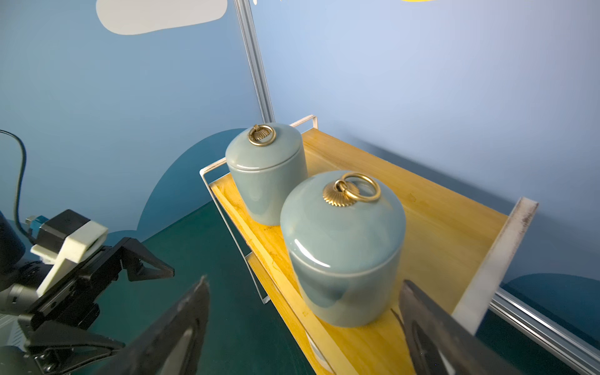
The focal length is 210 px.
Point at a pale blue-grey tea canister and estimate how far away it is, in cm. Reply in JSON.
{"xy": [342, 212], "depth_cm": 11.6}
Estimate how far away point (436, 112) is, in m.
0.363
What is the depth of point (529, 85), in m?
0.267
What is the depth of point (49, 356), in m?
0.219
